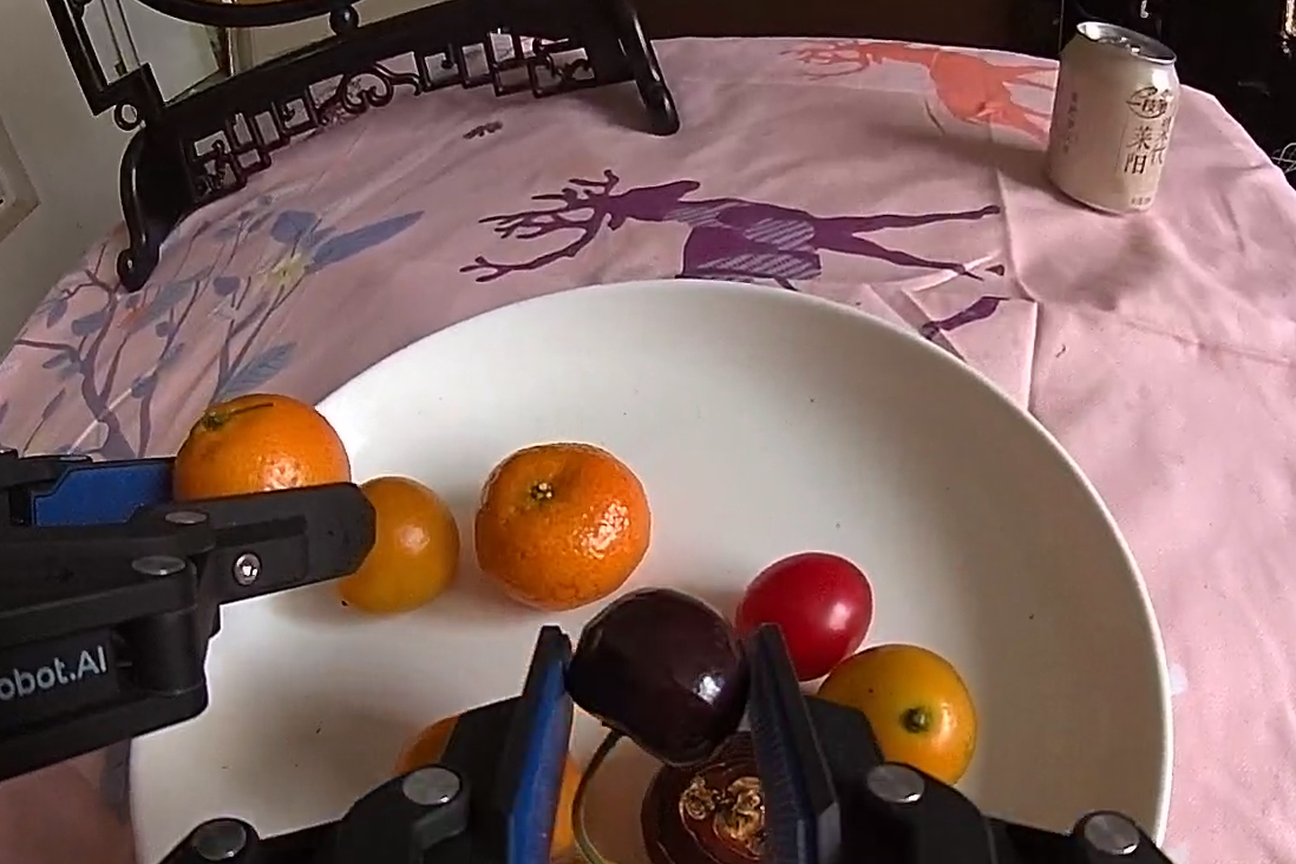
The vector from the dark brown fruit at (659, 666) to the drink can at (1118, 85) has a length of 33.2 centimetres.
A grasp on the tangerine at (560, 532) requires a jaw opening of about 4.3 centimetres.
The width of the dark brown fruit at (659, 666) is 2.8 centimetres.
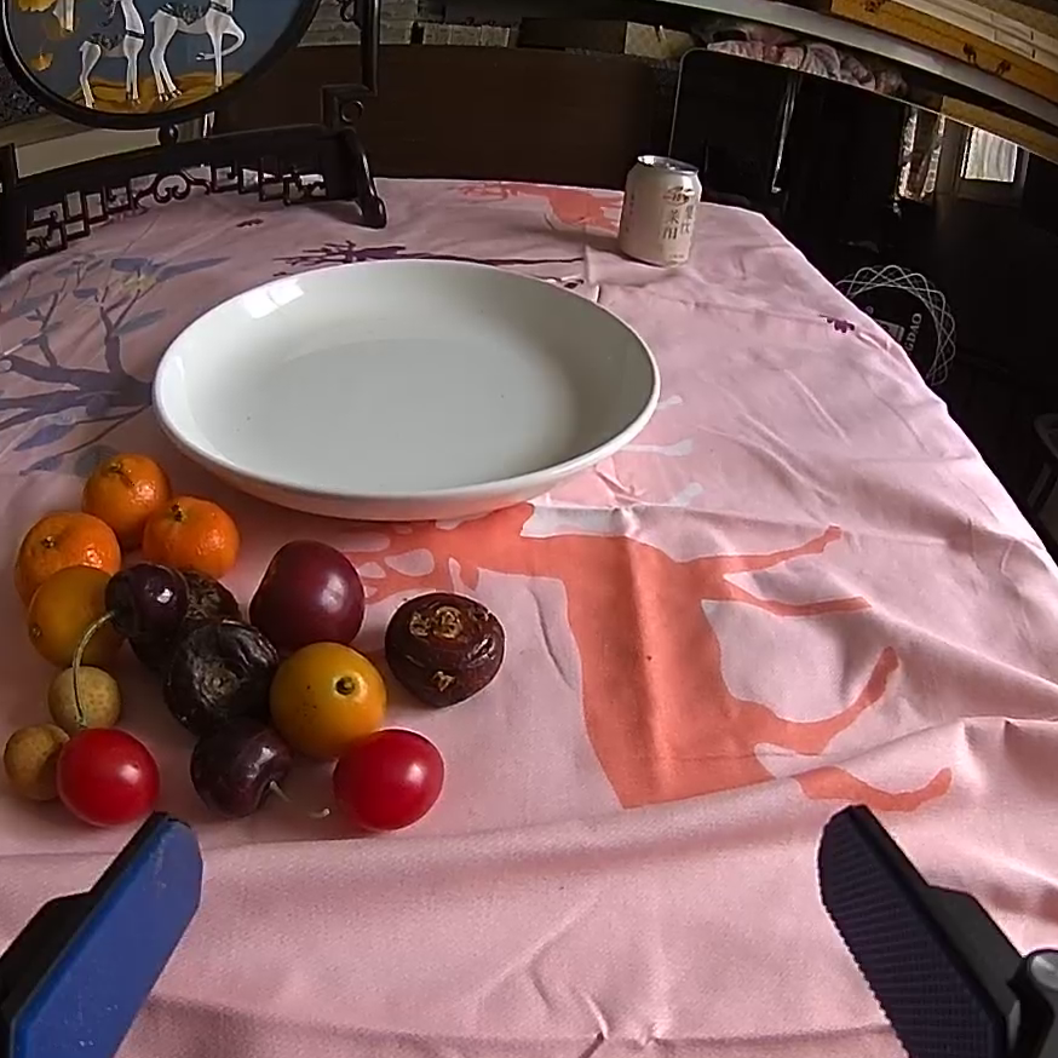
The vector from the white plate at (372, 390) to the can at (660, 193) has a length of 34.2 centimetres.
A grasp on the small red tomato at (391, 772) requires a jaw opening of about 3.1 centimetres.
The width of the dark wrinkled fruit at (446, 640) is 3.9 centimetres.
